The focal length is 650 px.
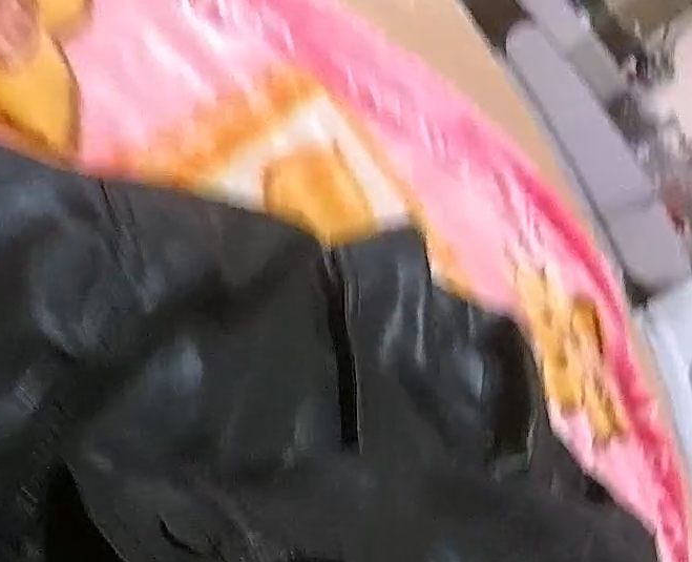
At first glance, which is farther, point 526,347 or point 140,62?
point 526,347

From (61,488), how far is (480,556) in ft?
0.572

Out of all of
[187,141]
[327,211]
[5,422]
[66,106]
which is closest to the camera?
[5,422]

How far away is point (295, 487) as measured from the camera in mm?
178

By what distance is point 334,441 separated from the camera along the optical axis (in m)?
0.254

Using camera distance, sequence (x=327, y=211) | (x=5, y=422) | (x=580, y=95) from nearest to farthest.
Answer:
(x=5, y=422), (x=327, y=211), (x=580, y=95)

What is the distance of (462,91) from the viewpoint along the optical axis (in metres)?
0.883

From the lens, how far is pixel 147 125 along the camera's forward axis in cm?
30.0

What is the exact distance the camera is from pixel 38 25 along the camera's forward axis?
283mm

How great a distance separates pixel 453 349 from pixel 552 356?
0.199 meters

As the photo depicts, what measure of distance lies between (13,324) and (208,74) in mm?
263

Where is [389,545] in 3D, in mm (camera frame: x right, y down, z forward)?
(16, 83, 196)

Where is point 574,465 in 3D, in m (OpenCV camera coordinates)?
(0.163, 0.117, 0.417)

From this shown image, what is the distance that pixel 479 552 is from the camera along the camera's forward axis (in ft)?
0.803

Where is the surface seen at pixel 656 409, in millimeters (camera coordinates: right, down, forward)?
(351, 120, 652)

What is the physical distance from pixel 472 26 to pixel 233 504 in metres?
1.515

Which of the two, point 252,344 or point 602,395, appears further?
point 602,395

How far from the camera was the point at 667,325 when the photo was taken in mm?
1591

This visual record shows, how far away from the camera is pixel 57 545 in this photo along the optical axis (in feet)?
0.449

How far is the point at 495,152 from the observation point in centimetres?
73.6

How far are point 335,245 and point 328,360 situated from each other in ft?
0.245

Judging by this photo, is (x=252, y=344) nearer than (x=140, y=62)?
Yes

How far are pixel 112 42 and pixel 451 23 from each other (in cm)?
106.0
